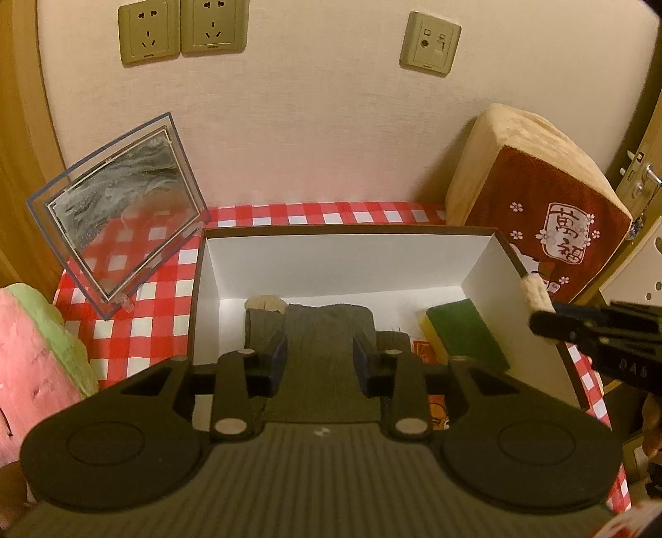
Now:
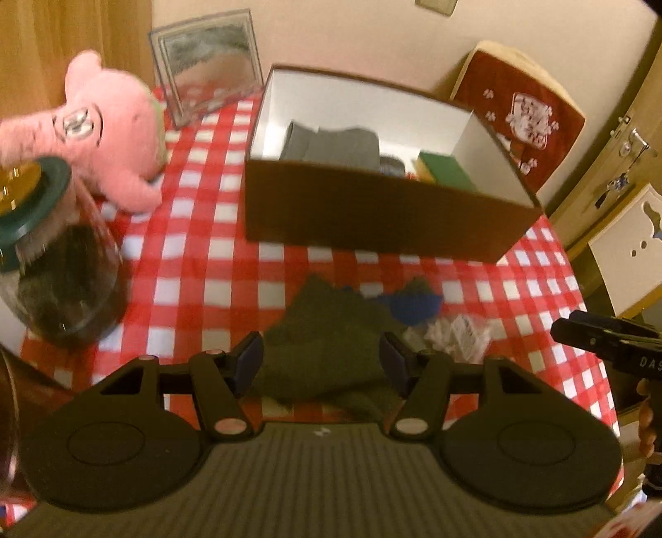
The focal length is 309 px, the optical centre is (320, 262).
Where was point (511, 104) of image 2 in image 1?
[544, 218]
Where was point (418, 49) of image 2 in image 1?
[407, 130]
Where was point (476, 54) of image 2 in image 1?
[500, 153]
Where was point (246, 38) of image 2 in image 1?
[172, 156]
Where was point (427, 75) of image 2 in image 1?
[418, 161]
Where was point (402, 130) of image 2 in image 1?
[400, 275]
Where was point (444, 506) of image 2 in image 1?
on the gripper
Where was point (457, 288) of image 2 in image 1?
hidden
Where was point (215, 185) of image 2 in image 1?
hidden
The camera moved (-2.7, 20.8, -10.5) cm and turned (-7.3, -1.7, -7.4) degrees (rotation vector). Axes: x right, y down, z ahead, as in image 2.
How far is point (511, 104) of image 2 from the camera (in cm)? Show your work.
Match in image 1: (544, 218)
Lens distortion: too large to triangulate
Depth by eye ≈ 39.4 cm
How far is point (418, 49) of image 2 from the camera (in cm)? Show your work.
Match in image 1: (407, 130)
Lens distortion: too large to triangulate
Depth by eye ≈ 52.0 cm
